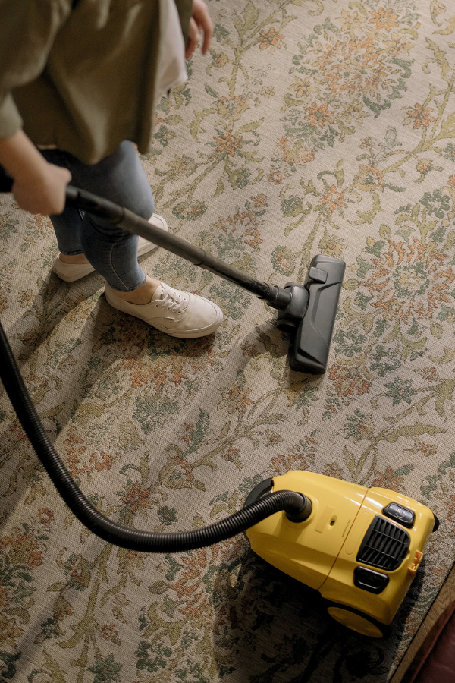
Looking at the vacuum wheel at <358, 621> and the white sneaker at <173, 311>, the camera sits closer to the vacuum wheel.
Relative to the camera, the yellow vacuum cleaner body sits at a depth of 1.1 m.
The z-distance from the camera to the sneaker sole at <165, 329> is 1.4 m.
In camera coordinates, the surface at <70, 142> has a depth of 0.8 m.
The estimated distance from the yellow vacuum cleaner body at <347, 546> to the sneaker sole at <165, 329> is 0.6 m.
